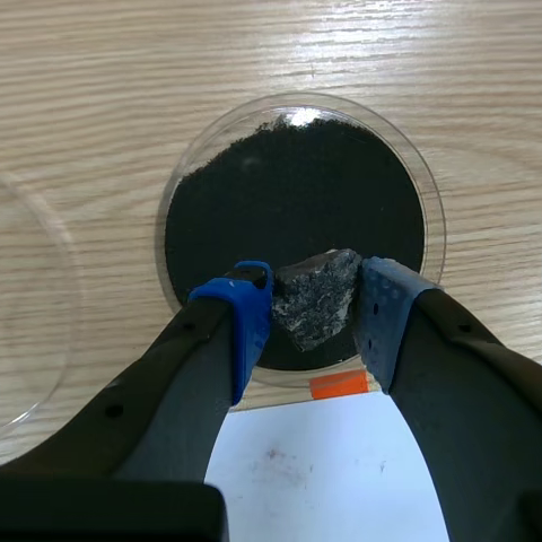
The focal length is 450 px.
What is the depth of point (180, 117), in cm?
13.8
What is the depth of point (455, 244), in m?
0.154
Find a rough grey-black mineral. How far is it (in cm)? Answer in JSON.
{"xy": [315, 298], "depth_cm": 13.2}
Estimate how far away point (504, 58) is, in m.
0.148
